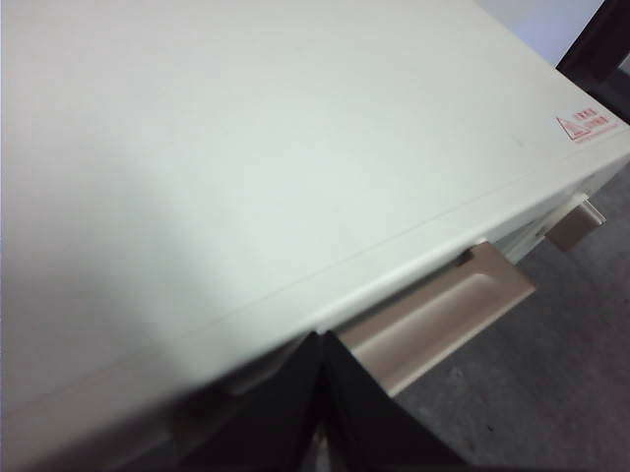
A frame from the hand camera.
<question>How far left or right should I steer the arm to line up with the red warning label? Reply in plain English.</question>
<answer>For the fingers to line up with the red warning label, the hand should shift 0.136 meters right.</answer>
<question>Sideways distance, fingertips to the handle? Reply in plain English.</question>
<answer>To line the gripper up with the handle, it needs to move 0.039 meters right.</answer>
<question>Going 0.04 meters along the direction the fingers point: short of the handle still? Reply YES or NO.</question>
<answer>NO.</answer>
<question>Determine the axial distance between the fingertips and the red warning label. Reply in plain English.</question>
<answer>Ignoring sideways offset, the red warning label is ahead of the fingertips along the gripper's pointing direction by 0.134 meters.</answer>
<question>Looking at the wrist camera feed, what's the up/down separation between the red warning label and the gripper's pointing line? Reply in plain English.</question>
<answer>In the tool frame, the up-or-down offset from the tool line to the red warning label is 0.045 meters up.</answer>
